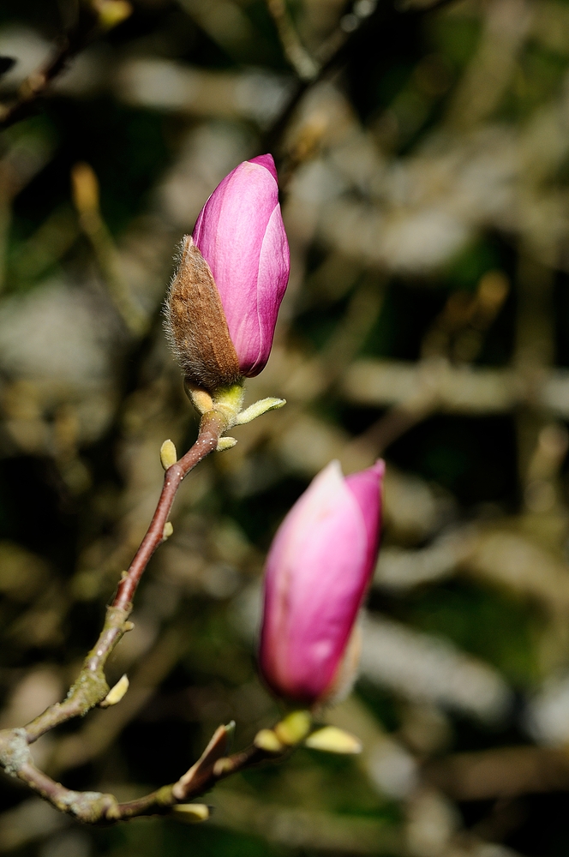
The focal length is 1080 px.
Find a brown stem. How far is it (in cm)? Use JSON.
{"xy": [126, 590], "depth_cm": 20.5}
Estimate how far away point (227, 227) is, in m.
0.211
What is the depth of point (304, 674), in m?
0.214
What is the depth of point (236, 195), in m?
0.211
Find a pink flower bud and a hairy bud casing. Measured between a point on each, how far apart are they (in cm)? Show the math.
Pink flower bud: at (319, 581), depth ≈ 20.8 cm
Hairy bud casing: at (199, 322), depth ≈ 21.7 cm
Gap in the image plane ≈ 5.6 cm
Depth gap = 21.7 − 20.8 = 0.9 cm
Distance = √(gap in the image plane² + depth gap²) = √(5.6² + 0.9²) = 5.7 cm
